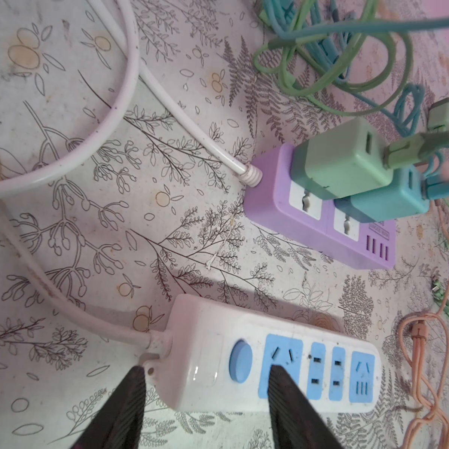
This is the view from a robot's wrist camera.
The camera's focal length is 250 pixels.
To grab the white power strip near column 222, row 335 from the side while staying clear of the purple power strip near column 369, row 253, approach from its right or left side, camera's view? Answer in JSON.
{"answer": "left"}

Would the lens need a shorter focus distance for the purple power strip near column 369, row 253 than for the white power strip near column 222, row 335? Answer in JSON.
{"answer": "no"}

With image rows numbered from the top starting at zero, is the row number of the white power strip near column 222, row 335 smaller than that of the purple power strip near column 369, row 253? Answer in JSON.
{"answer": "no"}

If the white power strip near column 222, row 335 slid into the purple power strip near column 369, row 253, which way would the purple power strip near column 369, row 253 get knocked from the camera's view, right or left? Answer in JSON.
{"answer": "right"}

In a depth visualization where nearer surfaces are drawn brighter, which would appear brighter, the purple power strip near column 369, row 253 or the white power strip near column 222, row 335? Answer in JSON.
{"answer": "the white power strip"}

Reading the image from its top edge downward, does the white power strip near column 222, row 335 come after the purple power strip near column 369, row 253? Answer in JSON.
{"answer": "yes"}

